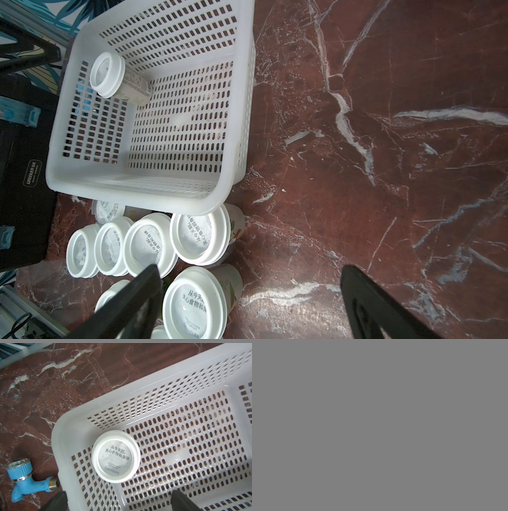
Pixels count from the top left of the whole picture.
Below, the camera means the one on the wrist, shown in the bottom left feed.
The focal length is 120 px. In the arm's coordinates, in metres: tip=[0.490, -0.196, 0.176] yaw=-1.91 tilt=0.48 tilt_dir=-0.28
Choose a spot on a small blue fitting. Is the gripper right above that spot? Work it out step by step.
Small blue fitting: pixel (24, 480)
Where the gripper would land: (120, 466)
Gap right in the picture ≈ -0.194 m
Gap up in the picture ≈ -0.044 m
Picture right, in the arm's axes = (cos(yaw), sin(yaw)) = (cos(-1.91), sin(-1.91)) = (-0.333, -0.943)
Picture up, in the arm's axes = (-sin(yaw), cos(yaw)) = (0.943, -0.333)
Move = gap right · picture right + gap up · picture up = -0.194 · (-0.333, -0.943) + (-0.044) · (0.943, -0.333) = (0.023, 0.198) m
Target = tip + move = (0.490, -0.196) + (0.023, 0.198) = (0.513, 0.002) m
Length of the move = √(0.023² + 0.198²) = 0.199 m
Lined up (within 0.02 m)? 0.199 ≥ 0.02, so no
